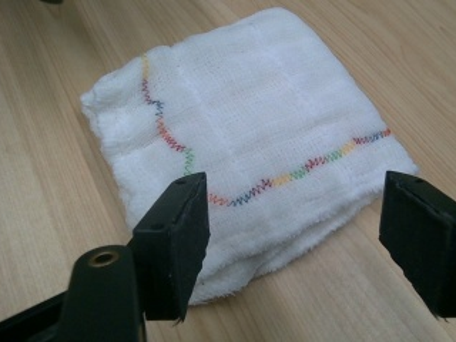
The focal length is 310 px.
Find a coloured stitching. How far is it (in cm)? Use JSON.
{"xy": [332, 156], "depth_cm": 16.0}
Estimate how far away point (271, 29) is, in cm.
18.0
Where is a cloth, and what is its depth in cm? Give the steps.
Position in the image: (238, 104)
Edge pixels: (127, 218), (343, 67)
Size in pixels = √((343 − 127)² + (218 − 67)²) = 264 px
Physical size ≈ 14.1 cm
Distance = focal length × physical size ÷ size in pixels = 310 × 14.1 ÷ 264 = 16.6 cm
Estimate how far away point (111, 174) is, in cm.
15.8
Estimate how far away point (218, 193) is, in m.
0.14
